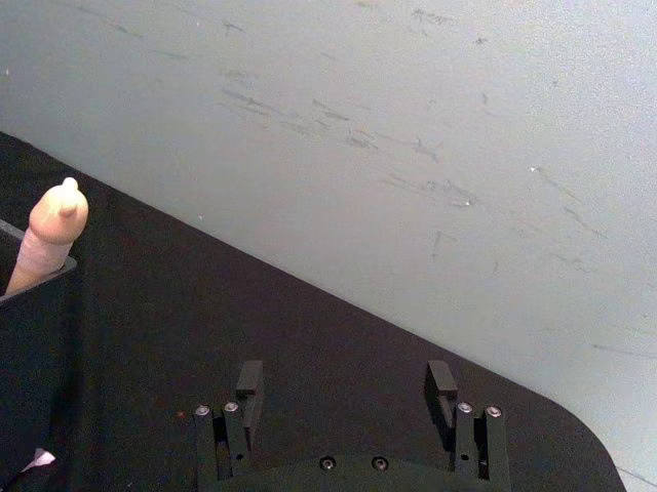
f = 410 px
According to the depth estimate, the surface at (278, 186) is 436 mm from the camera.
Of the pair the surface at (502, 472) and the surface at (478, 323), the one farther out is the surface at (478, 323).
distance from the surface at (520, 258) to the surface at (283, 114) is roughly 274 mm
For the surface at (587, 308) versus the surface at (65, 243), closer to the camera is the surface at (65, 243).
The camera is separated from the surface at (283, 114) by 406 mm.
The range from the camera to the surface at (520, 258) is 390 mm.
